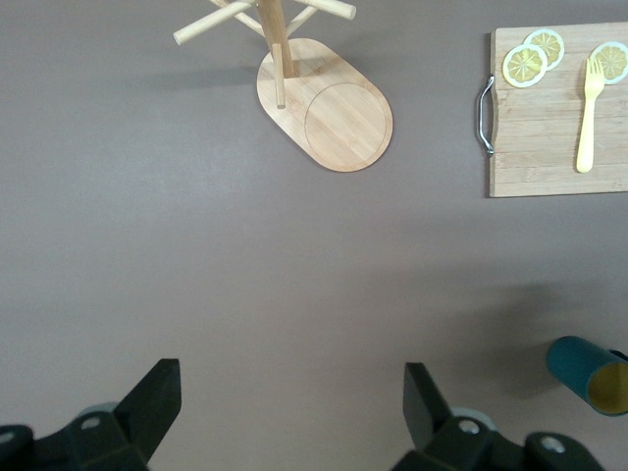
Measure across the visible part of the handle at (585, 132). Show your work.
Actual span ~ 10.2 cm
Endpoints: (584, 172), (586, 100)
Span in the image = sqrt((586 - 584)**2 + (172 - 100)**2) = 72 px
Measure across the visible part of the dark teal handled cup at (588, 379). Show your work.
Actual span ~ 8.1 cm
Endpoints: (581, 398), (600, 347)
Span in the image = sqrt((600 - 581)**2 + (398 - 347)**2) = 54 px
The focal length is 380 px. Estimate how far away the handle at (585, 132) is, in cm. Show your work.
Distance from the camera = focal length * actual span / span in the image = 380 * 10.2 / 72 = 53.8 cm
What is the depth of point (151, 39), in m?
0.55
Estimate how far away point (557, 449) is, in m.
0.09
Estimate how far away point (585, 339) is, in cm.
61.0
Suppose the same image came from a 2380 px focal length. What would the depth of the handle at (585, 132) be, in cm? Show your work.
Distance from the camera = focal length * actual span / span in the image = 2380 * 10.2 / 72 = 337.2 cm
